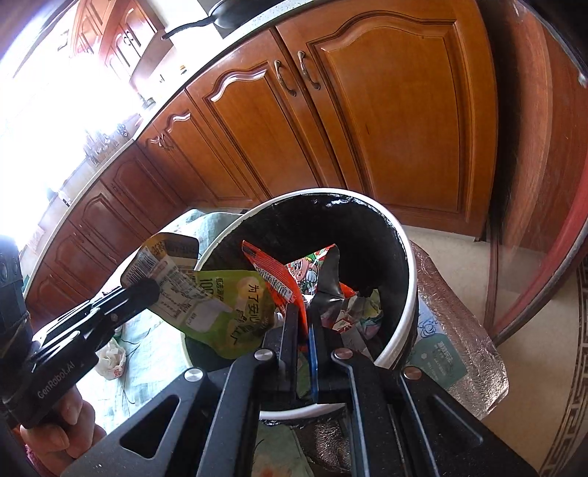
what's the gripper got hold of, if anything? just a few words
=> a shiny red wrapper
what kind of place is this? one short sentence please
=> it looks like a kitchen with brown wooden cabinets.
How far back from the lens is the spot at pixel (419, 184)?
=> 552 millimetres
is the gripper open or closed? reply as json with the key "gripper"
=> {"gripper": "closed"}
